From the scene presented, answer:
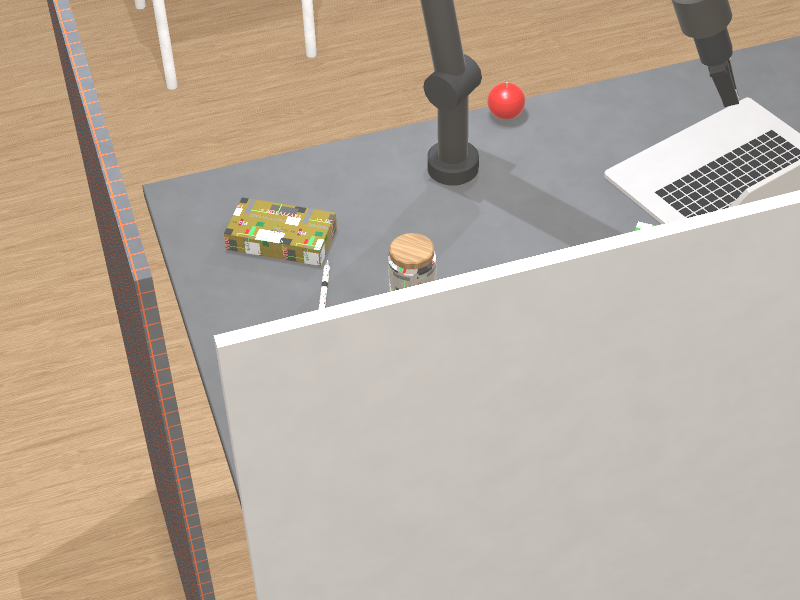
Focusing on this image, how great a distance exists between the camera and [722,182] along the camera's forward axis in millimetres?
2604

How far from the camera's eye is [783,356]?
2174 millimetres

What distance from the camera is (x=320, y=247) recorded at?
2489 mm

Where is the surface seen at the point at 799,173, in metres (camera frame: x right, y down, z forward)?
(0.612, -0.194, 2.431)

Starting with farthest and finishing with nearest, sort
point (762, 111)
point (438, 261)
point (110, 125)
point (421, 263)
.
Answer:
point (110, 125)
point (762, 111)
point (438, 261)
point (421, 263)

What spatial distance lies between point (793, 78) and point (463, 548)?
1.109 metres

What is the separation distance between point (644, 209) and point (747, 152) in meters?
0.223

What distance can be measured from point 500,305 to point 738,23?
2.592 meters

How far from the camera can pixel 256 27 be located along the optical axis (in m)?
4.316

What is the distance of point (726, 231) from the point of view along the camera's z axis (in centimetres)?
195.4

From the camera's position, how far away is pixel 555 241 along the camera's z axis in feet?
8.322

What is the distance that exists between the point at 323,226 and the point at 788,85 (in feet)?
2.919

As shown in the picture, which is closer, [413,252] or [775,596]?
[413,252]

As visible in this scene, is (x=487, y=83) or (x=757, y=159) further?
(x=487, y=83)

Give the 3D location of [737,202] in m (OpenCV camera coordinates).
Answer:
(0.501, -0.145, 2.359)

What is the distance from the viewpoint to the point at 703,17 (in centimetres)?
208.1

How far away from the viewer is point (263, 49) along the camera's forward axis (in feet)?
13.931
